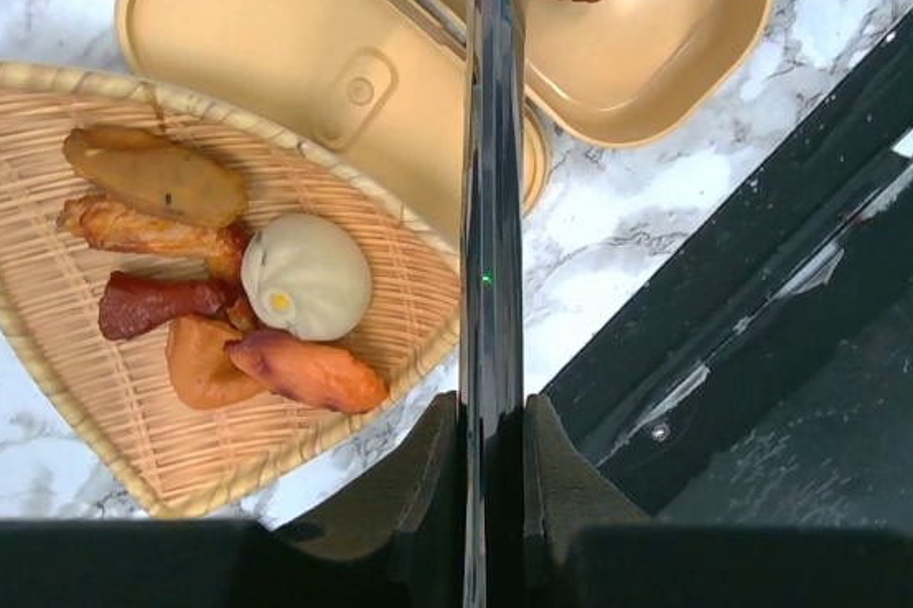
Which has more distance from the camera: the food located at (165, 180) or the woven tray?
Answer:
The woven tray.
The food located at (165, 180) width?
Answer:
1.2 in.
